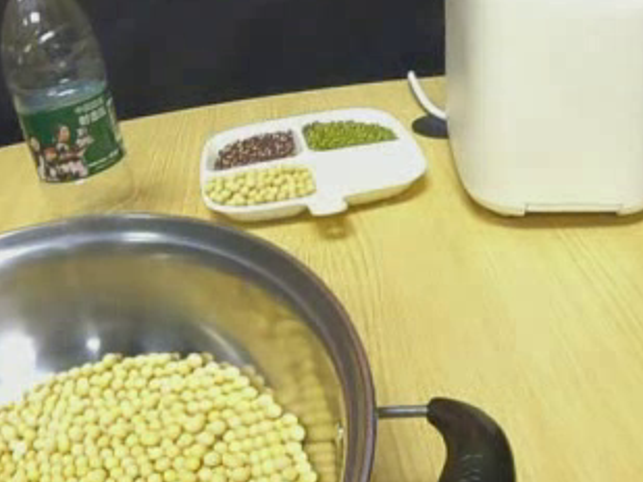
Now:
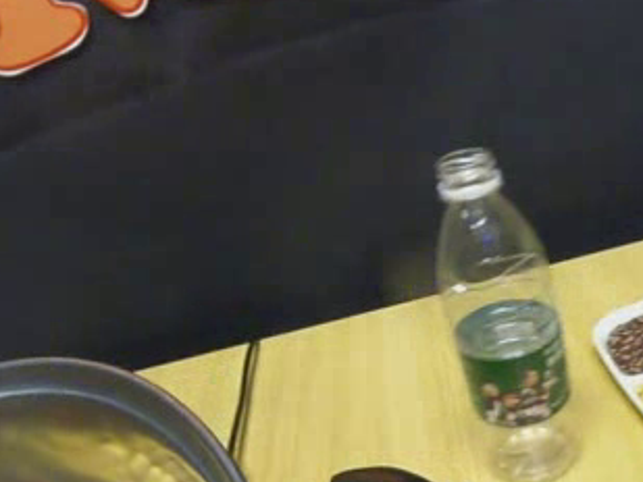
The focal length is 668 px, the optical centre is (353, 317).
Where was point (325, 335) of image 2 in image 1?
[12, 154]
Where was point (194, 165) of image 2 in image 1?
out of view
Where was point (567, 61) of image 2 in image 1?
out of view
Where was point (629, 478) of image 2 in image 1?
hidden
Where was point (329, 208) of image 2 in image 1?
hidden
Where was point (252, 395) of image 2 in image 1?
out of view
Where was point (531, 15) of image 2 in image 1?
out of view
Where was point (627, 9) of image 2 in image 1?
out of view
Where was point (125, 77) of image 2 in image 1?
out of view
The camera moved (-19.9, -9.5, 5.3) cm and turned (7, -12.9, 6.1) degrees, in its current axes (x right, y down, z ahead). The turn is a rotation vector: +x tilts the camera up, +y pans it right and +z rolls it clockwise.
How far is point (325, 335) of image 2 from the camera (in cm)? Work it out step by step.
Match in image 1: (12, 154)
Lens distortion: too large to triangulate
Depth ≈ 62.6 cm
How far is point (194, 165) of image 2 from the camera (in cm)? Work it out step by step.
Match in image 1: out of view, so can't triangulate
Depth ≈ 61.7 cm
